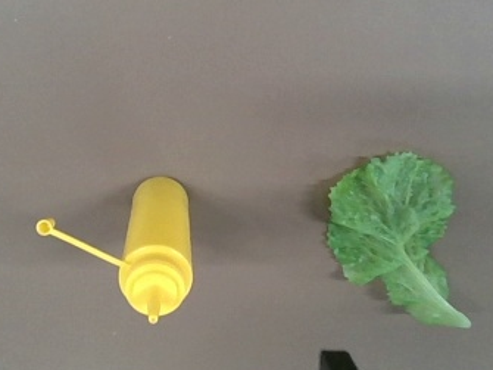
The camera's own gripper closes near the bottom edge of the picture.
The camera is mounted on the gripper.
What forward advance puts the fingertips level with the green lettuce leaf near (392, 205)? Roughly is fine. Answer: 31 cm.
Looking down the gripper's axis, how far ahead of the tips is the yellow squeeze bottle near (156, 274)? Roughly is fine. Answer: 18 cm.
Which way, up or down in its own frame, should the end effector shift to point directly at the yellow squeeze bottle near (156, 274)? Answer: Down.
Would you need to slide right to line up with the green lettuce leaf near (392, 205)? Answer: Yep.
